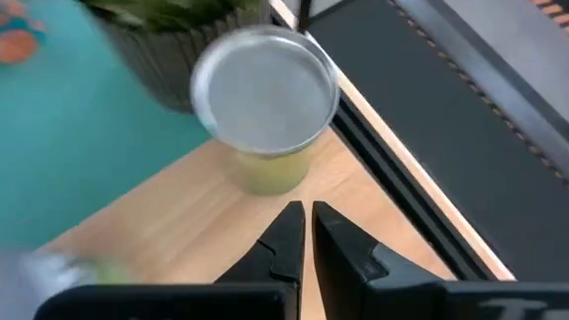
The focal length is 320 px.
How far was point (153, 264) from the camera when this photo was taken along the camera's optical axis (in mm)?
213

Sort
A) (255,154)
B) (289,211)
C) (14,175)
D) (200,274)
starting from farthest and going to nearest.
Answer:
1. (14,175)
2. (200,274)
3. (255,154)
4. (289,211)

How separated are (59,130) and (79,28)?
0.107m

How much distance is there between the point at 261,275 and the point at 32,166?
0.302 meters

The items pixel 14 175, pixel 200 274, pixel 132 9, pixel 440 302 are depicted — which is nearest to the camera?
pixel 440 302

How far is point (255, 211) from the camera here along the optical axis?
0.743 ft

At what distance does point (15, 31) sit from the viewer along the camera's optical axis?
286mm

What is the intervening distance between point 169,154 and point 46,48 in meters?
0.164

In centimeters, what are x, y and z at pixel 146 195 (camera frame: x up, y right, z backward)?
(-2.5, -9.7, -22.7)

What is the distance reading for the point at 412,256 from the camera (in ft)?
0.733

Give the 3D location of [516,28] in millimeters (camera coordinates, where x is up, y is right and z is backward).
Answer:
(498, 874, -1217)

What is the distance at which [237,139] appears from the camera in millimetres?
146

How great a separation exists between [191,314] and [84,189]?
28.6 centimetres

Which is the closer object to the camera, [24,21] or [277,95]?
[277,95]

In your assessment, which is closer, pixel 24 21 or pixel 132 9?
pixel 132 9

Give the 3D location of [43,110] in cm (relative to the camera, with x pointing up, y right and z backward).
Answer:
(4.5, -21.8, -28.9)

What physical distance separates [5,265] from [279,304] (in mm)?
161

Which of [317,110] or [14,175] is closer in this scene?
[317,110]

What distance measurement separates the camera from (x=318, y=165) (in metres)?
0.238

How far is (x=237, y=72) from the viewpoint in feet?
0.507

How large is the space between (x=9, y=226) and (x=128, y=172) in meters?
0.101

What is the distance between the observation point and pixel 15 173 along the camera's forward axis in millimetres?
272

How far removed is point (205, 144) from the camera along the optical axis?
9.48 inches
